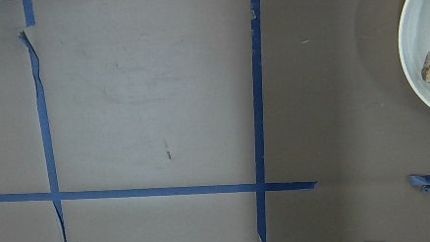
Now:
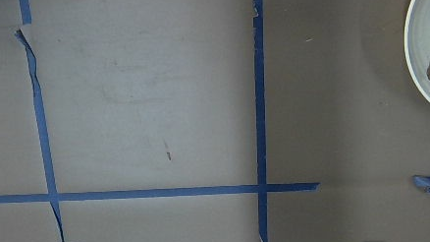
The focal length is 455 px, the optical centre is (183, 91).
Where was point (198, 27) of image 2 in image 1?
[197, 28]
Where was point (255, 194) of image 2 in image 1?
[254, 193]
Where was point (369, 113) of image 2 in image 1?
[365, 113]
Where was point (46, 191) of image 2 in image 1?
[48, 190]
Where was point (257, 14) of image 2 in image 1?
[255, 16]
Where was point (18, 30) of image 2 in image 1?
[21, 33]
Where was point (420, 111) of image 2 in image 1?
[416, 111]
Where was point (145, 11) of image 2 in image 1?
[146, 13]
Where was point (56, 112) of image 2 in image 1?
[58, 112]
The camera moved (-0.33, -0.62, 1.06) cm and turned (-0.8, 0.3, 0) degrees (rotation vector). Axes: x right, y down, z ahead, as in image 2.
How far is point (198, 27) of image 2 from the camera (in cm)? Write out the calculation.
In image 1: (197, 28)
Lens distortion: small
Without the rotation = (197, 28) rotated by (0.8, -0.3, 0) degrees = (195, 22)
Disparity in y = 22 − 27 = -5 px, too small to triangulate
Depth ≈ 46.7 cm
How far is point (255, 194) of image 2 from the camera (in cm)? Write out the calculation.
In image 1: (254, 193)
Lens distortion: small
Without the rotation = (254, 193) rotated by (0.8, -0.3, 0) degrees = (251, 186)
Disparity in y = 186 − 194 = -8 px, too small to triangulate
Depth ≈ 51.3 cm
